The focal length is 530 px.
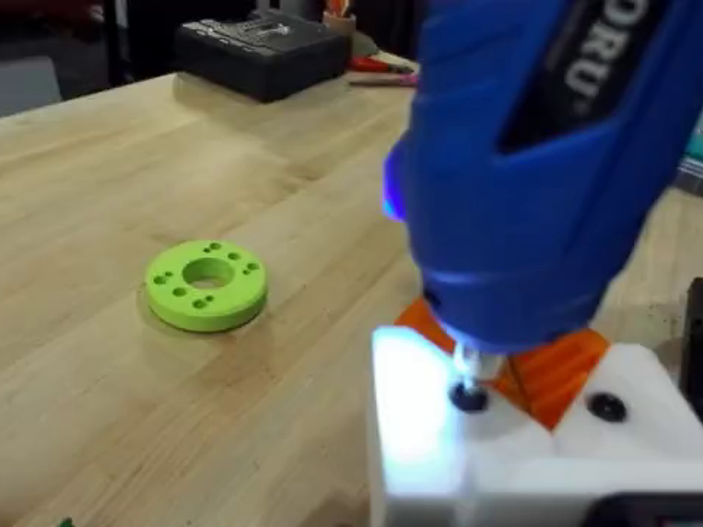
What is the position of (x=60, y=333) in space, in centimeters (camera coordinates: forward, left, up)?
(35.6, 19.5, -4.7)

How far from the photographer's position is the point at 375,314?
424 mm

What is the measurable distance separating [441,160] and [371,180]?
1.658 feet

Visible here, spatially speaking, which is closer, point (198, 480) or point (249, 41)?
point (198, 480)

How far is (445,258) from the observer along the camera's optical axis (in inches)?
4.41

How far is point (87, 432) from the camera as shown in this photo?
0.302 metres

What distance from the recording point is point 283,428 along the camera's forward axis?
326 millimetres

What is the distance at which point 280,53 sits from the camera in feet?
2.338

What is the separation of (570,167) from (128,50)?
9.811 ft

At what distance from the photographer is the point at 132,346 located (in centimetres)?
35.7

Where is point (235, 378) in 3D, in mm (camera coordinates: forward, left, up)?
(350, 77, -76)

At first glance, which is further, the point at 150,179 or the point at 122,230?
the point at 150,179

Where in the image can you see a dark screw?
(469, 397)

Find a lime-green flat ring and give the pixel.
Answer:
(208, 284)

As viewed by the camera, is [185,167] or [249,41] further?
[249,41]

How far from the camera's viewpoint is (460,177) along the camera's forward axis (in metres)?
0.101

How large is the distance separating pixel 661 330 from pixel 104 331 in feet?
1.487

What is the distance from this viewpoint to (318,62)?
2.603 feet

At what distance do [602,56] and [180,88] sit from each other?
0.715 metres
